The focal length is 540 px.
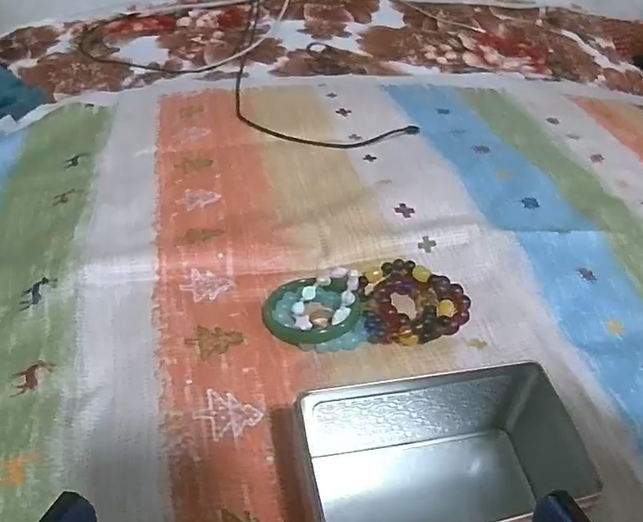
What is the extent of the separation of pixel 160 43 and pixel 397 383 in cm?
79.0

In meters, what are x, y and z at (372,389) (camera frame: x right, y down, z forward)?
(0.026, 0.064, 0.264)

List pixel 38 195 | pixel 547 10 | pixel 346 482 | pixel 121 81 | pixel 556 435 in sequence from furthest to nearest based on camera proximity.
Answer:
1. pixel 547 10
2. pixel 121 81
3. pixel 38 195
4. pixel 346 482
5. pixel 556 435

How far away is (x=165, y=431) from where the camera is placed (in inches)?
11.73

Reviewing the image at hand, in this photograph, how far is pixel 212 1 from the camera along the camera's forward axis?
94.5 cm

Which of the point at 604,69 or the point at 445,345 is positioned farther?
the point at 604,69

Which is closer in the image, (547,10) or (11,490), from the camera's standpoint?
(11,490)

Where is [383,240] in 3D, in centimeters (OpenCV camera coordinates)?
(5.3, -1.8, 46.2)

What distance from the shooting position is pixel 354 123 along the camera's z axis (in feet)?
2.117

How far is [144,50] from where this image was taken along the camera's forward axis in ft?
2.706

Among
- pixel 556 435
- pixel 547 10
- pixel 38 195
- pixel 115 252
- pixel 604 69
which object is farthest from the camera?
pixel 547 10

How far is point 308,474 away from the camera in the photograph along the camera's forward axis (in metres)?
0.225

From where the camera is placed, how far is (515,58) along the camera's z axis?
0.909 meters

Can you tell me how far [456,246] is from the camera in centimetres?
45.7

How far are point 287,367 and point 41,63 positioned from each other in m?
0.765

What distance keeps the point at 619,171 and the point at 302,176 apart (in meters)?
0.420

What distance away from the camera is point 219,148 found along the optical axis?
58.2 centimetres

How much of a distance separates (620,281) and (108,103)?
0.662 metres

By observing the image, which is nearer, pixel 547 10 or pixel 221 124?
pixel 221 124

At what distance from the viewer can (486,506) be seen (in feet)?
0.889

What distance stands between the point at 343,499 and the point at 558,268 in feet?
0.949

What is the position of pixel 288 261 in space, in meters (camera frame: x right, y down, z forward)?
(-0.027, 0.000, 0.438)

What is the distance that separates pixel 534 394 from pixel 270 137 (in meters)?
0.432
